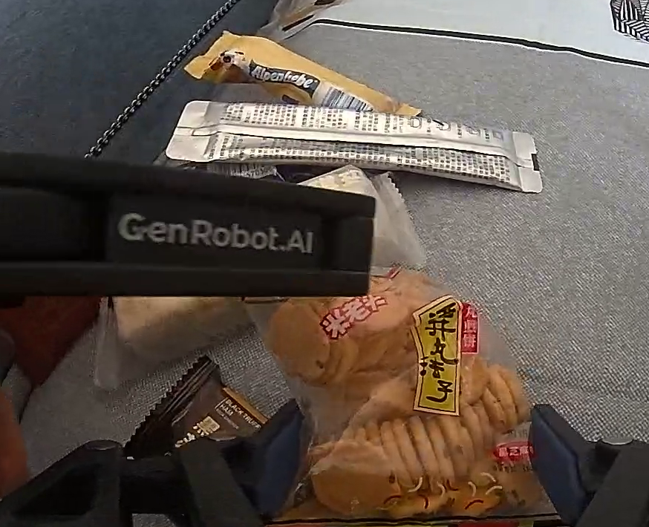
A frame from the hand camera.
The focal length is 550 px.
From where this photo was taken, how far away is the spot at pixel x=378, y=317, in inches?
5.1 inches
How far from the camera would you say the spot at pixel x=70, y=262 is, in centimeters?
7.7 centimeters
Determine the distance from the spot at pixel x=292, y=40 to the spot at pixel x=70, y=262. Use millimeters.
300 millimeters
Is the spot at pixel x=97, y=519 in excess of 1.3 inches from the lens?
yep
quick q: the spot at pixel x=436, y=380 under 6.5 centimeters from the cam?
nope
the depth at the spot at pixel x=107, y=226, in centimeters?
8.1 centimeters
